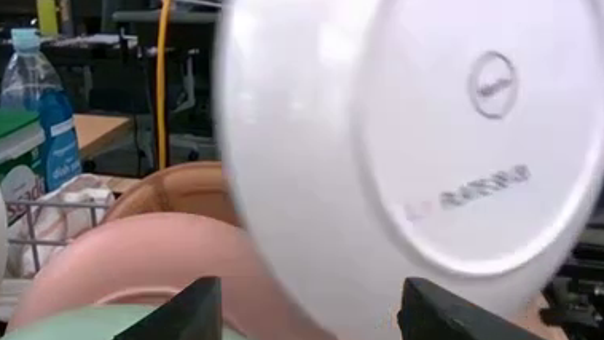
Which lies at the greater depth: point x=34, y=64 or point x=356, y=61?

Point x=34, y=64

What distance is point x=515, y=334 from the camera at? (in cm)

7.8 cm

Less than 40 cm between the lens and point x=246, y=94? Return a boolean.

True

